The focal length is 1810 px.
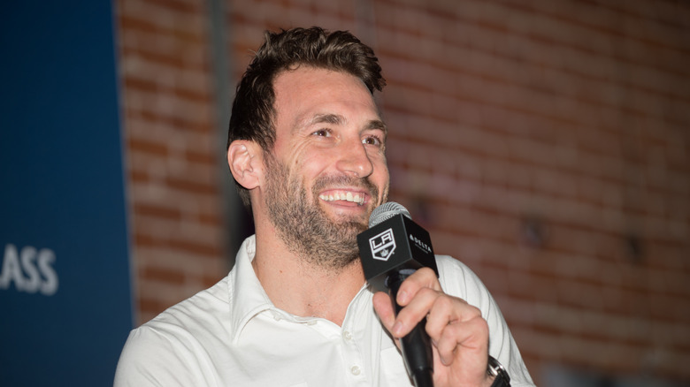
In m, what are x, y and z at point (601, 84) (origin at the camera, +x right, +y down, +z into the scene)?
(1.44, -0.61, 10.20)

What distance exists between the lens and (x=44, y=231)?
4.51 metres

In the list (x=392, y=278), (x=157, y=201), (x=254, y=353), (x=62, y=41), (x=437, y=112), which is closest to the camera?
(x=392, y=278)

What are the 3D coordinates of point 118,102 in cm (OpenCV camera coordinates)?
(-62, -25, 496)

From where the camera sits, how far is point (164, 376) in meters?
3.90

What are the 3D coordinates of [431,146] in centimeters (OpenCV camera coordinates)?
(41, -23, 869)

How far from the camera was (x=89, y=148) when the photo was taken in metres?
4.79

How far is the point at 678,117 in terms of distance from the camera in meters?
10.8

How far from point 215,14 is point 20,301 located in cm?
329

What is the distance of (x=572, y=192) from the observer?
9570mm

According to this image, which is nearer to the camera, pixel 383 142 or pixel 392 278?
pixel 392 278

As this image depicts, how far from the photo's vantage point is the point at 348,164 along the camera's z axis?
14.5ft

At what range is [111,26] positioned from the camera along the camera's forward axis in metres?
5.14

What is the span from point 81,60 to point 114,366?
85 cm

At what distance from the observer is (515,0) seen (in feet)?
32.0

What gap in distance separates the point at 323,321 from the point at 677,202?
6501mm

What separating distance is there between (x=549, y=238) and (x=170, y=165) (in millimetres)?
2894

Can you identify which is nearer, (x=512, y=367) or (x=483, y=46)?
(x=512, y=367)

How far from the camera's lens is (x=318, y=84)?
4840 millimetres

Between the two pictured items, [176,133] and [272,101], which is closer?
[272,101]

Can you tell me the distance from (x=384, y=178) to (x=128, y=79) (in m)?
2.54

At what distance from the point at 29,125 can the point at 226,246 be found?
2.55 m

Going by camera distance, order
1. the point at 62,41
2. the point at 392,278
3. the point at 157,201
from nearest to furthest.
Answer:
1. the point at 392,278
2. the point at 62,41
3. the point at 157,201
